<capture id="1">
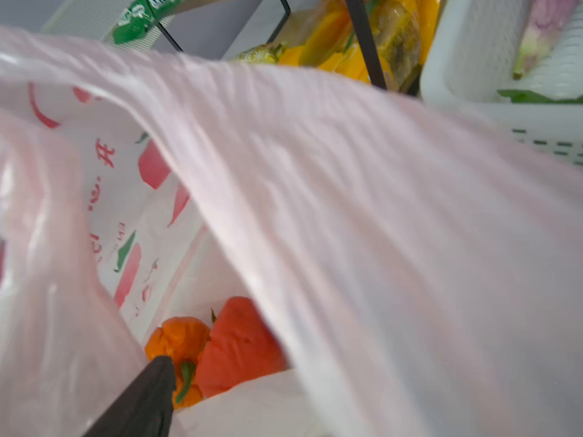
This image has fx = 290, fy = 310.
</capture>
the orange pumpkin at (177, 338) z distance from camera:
10.4 inches
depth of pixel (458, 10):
7.8 inches
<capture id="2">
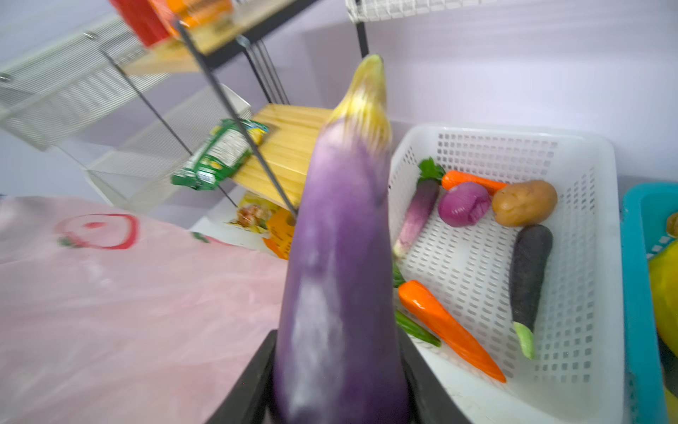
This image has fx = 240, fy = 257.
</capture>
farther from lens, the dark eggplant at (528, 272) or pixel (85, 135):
Pixel (85, 135)
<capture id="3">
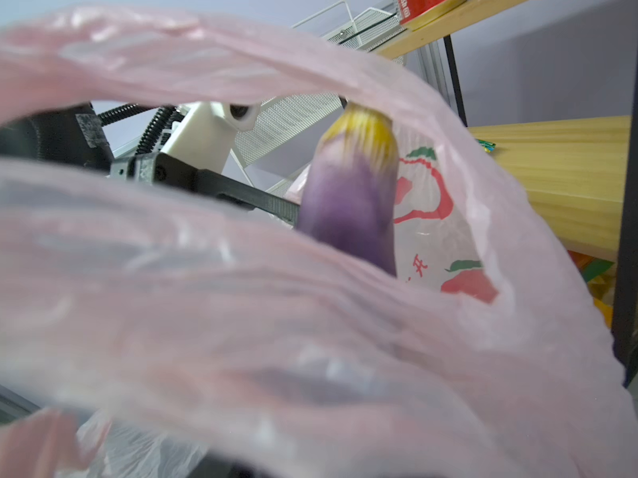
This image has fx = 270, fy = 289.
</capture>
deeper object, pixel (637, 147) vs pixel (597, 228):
Pixel (597, 228)
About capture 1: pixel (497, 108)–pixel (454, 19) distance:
3.2 inches
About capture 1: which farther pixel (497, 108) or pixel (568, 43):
Pixel (568, 43)
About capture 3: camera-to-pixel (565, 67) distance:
15.7 inches
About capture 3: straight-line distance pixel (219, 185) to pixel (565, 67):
21.9 inches
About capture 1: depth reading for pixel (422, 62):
11.9 inches
